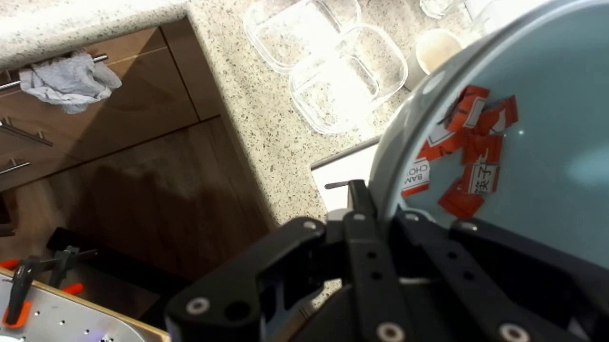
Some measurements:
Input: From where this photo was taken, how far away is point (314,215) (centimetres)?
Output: 59.7 centimetres
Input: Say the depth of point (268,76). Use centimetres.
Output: 61.3 centimetres
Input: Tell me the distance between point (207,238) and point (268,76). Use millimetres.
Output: 933 millimetres
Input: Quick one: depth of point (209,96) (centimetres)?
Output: 112.9 centimetres
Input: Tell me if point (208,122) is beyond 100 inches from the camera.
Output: no
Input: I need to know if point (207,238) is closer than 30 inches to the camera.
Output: no
